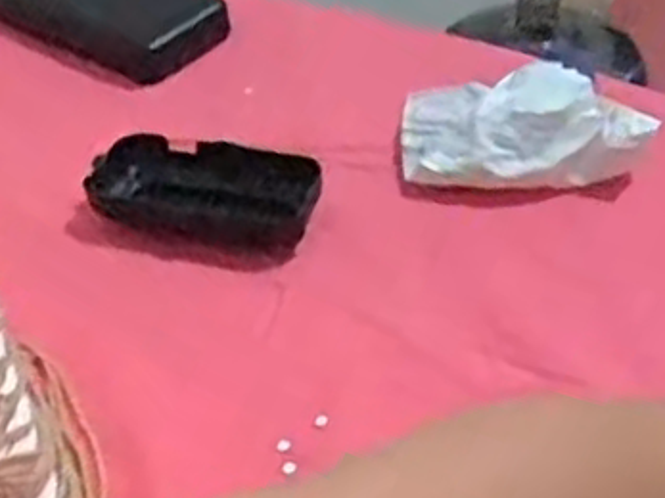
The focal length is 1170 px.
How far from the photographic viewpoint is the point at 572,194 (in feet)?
1.91

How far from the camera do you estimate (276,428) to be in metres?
0.48

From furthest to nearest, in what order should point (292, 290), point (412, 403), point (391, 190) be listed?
point (391, 190), point (292, 290), point (412, 403)

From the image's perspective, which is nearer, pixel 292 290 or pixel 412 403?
pixel 412 403

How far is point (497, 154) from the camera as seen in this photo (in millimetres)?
579

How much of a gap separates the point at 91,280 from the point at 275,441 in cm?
14.1

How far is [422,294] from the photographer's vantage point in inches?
21.22

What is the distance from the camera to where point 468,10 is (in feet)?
4.86

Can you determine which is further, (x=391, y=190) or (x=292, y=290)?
(x=391, y=190)

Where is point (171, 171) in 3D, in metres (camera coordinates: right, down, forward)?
(-0.079, -0.038, 0.585)

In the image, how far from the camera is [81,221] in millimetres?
584

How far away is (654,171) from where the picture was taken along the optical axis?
578 millimetres

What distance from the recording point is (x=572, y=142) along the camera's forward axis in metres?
0.58

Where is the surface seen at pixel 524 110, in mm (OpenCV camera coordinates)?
(96, -70, 582)

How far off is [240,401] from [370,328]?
6.7cm

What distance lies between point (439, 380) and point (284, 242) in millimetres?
110

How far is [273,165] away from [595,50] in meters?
1.11

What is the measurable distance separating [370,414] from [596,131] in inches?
7.67

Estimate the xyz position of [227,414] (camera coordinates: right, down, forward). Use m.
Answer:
(-0.044, 0.069, 0.492)

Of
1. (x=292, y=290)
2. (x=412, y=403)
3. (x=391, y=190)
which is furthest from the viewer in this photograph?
(x=391, y=190)

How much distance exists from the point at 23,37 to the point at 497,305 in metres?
0.36

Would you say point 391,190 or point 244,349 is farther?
point 391,190

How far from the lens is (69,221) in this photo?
586mm
